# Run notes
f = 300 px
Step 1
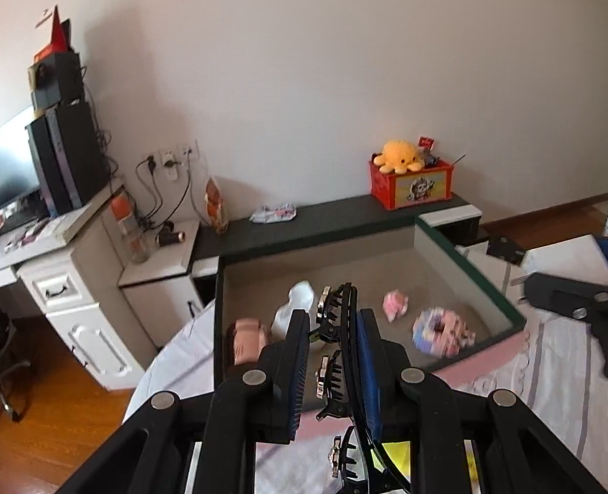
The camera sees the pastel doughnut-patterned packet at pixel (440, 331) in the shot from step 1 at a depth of 272 mm.
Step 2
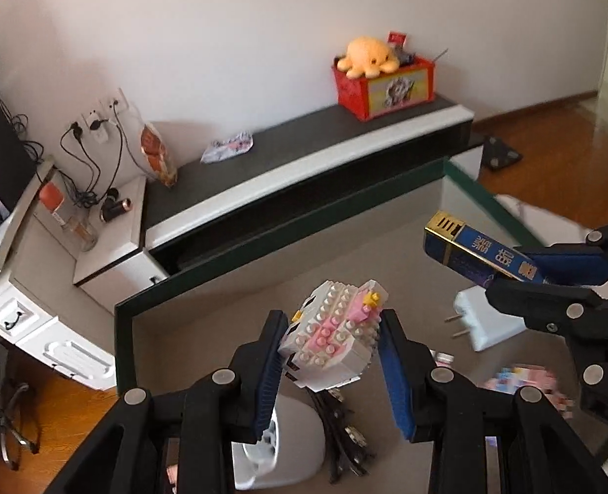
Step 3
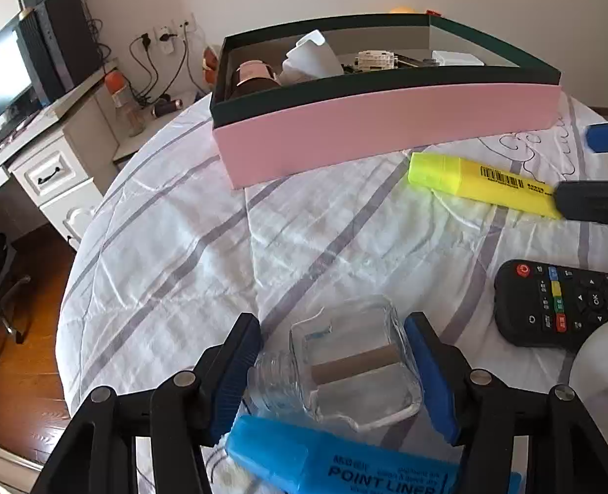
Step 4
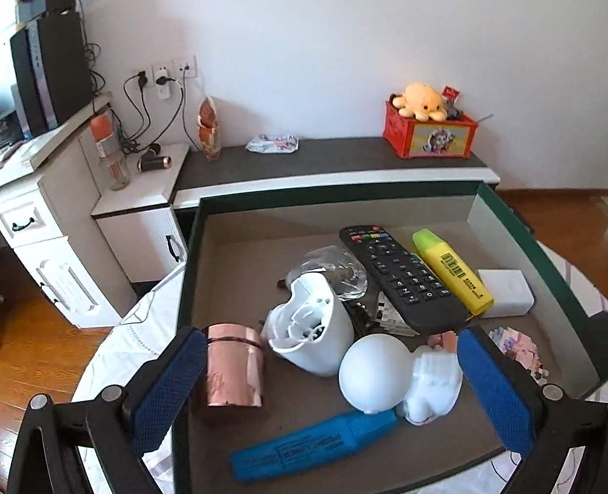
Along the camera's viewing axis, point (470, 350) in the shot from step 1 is 212 mm out.
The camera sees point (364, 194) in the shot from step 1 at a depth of 1400 mm.
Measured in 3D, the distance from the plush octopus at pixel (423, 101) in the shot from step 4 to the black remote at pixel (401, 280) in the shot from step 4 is 966 mm.
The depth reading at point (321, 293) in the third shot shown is 133 mm.
